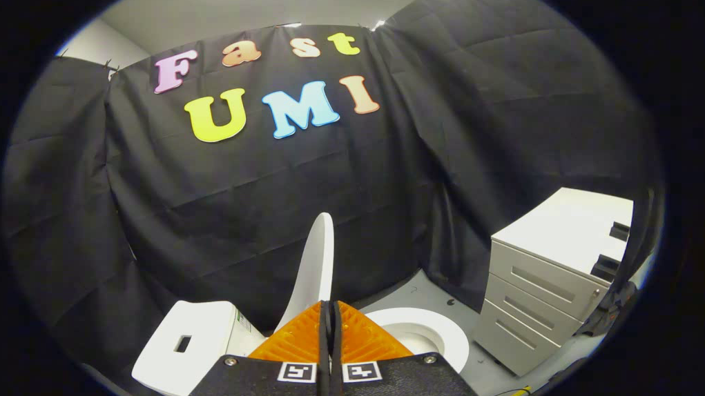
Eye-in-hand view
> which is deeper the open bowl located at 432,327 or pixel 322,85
It would be pixel 322,85.
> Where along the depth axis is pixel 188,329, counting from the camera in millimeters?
About 299mm from the camera.
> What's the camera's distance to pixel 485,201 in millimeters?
996mm from the camera.
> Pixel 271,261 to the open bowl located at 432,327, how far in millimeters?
It comes to 819mm.
